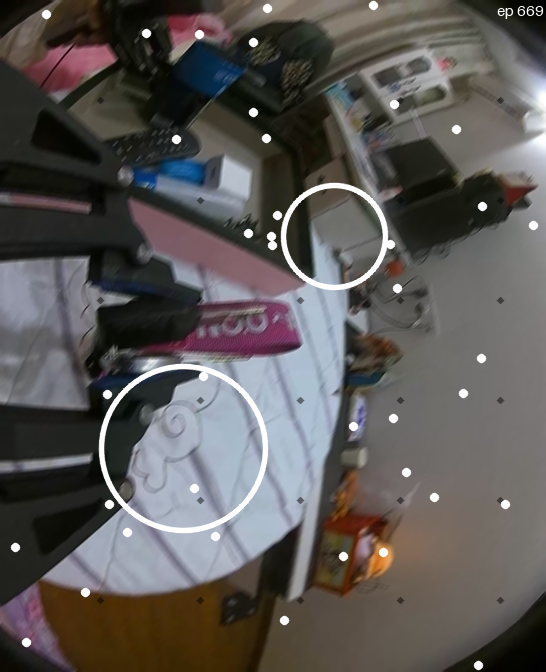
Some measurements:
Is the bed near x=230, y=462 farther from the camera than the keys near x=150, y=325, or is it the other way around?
It's the bed.
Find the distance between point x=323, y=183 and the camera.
Its depth is about 0.929 m.
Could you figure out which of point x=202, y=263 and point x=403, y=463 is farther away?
That's point x=403, y=463.
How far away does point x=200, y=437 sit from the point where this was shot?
I'd say 0.188 m.
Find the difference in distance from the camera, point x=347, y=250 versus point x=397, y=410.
That's about 0.156 m.
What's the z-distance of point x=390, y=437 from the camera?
Depth: 0.892 m.
